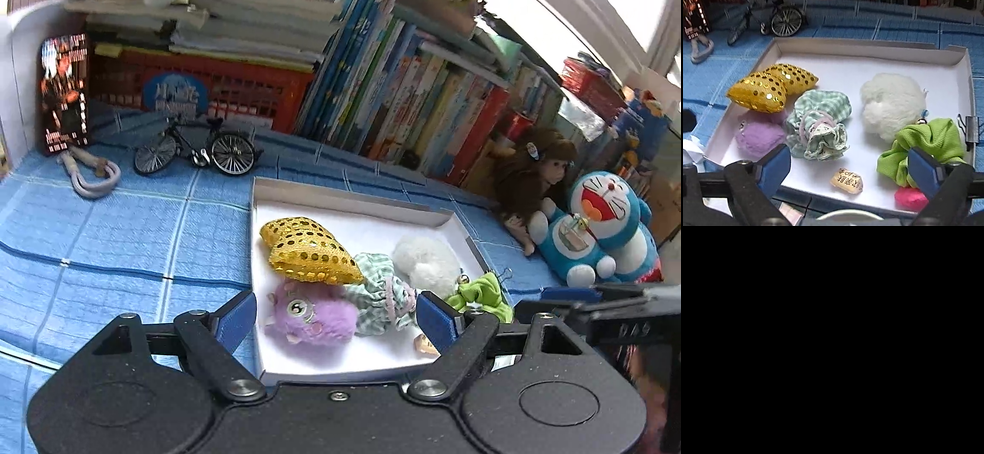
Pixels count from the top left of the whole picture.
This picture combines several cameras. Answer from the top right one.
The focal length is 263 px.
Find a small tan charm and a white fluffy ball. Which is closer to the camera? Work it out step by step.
Small tan charm: at (848, 180), depth ≈ 25.9 cm
White fluffy ball: at (890, 104), depth ≈ 28.8 cm
Compare the depths: 25.9 < 28.8
Closer to the camera: small tan charm
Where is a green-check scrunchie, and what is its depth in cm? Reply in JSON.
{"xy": [819, 126], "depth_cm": 26.0}
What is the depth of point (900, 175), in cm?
23.3
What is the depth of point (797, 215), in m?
0.24
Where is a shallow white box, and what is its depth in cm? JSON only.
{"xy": [855, 45], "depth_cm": 38.8}
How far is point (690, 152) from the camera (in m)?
0.28
